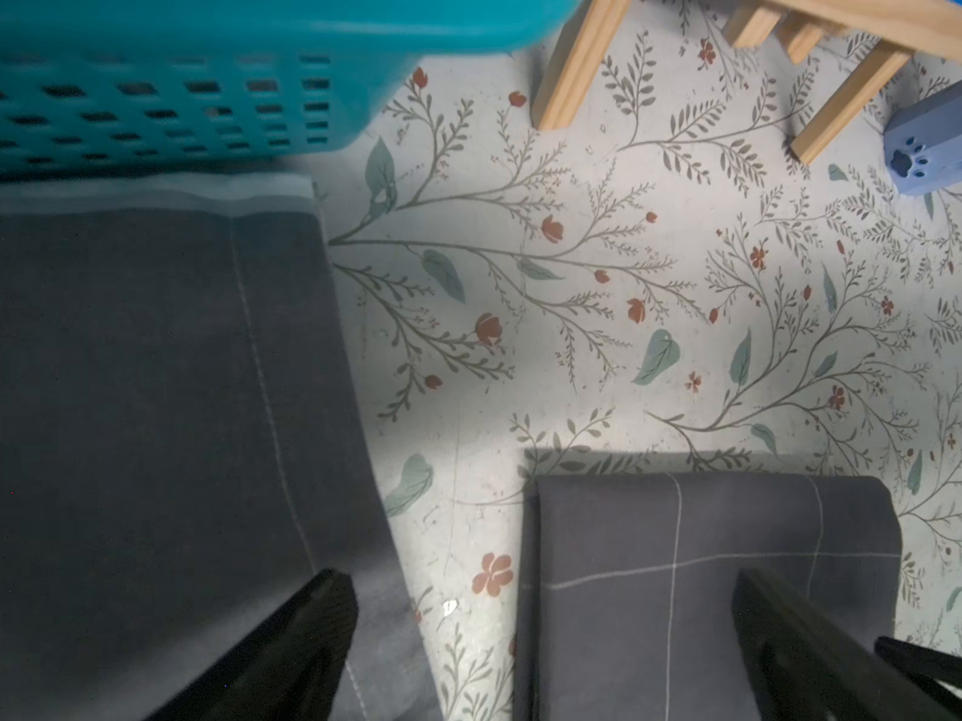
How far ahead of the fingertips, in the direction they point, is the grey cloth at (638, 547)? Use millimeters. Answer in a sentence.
The forward distance from the fingertips along the tool axis to the grey cloth at (638, 547) is 56 millimeters.

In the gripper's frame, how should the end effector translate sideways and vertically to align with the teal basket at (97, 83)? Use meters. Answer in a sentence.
The sideways and vertical offset from the gripper's axis to the teal basket at (97, 83) is 0.077 meters left and 0.096 meters up.

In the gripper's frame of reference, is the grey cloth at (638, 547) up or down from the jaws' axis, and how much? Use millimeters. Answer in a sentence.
In the gripper's own frame, the vertical correction needed to align with the grey cloth at (638, 547) is 55 millimeters down.

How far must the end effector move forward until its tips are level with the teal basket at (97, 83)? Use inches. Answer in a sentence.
The approach depth from the fingertips to the teal basket at (97, 83) is about 0.8 inches.

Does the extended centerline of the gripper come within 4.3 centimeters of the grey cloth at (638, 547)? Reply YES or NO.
NO

